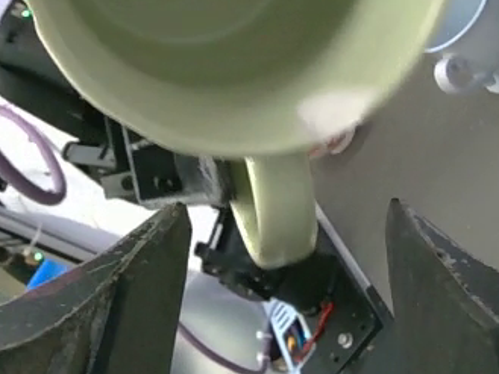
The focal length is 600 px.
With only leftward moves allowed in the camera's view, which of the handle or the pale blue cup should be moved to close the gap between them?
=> the pale blue cup
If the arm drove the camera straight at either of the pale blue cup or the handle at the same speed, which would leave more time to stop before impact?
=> the pale blue cup
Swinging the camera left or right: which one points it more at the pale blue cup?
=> right
